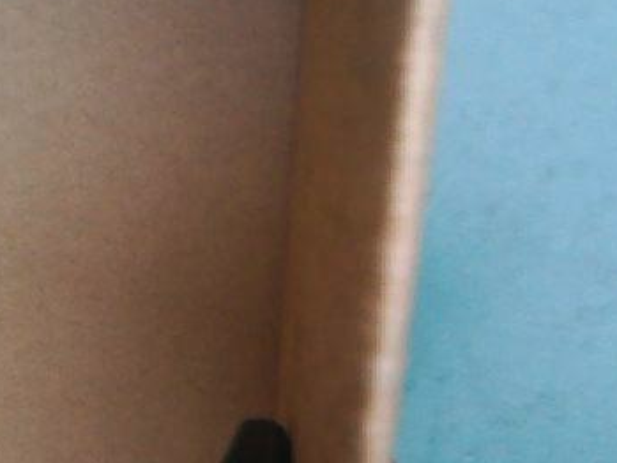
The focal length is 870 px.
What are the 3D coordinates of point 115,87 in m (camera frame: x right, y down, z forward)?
(-0.033, -0.025, 0.149)

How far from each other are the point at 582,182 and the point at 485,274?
2.7 centimetres

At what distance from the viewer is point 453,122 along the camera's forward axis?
0.173 m

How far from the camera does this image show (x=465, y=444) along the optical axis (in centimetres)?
18.3

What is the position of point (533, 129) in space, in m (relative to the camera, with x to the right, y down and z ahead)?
(0.044, -0.020, 0.174)

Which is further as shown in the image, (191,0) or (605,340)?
(605,340)

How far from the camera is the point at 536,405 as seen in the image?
7.21 inches

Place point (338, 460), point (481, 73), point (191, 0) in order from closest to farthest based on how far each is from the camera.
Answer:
point (338, 460), point (191, 0), point (481, 73)

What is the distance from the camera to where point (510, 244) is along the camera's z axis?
0.582 feet

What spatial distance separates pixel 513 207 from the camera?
0.579 feet

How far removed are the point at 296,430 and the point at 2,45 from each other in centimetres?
8.3

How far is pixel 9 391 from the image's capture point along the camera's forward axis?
0.160m

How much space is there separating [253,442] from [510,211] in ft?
0.290

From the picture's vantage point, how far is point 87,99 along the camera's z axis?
0.490ft

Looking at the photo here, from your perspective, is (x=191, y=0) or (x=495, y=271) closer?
(x=191, y=0)

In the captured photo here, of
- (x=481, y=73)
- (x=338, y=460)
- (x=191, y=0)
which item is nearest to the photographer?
(x=338, y=460)

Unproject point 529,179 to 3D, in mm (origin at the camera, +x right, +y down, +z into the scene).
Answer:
(44, -10, 176)

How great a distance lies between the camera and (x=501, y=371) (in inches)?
7.14

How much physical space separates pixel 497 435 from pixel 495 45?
80 millimetres

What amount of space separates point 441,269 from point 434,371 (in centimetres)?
2.2

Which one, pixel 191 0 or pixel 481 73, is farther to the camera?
pixel 481 73

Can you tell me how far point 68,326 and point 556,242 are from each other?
0.318 feet

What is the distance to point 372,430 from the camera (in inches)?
3.16
